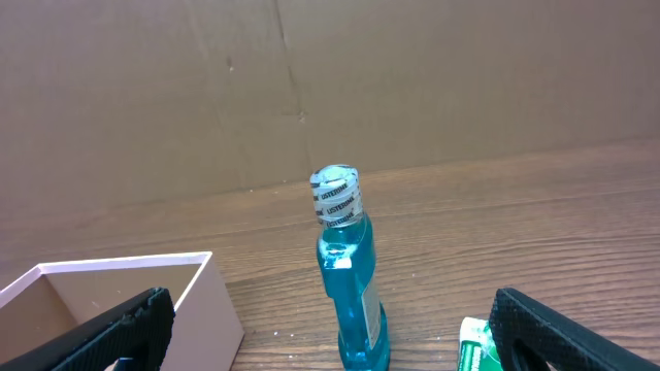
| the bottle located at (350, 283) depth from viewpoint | 0.206 m |
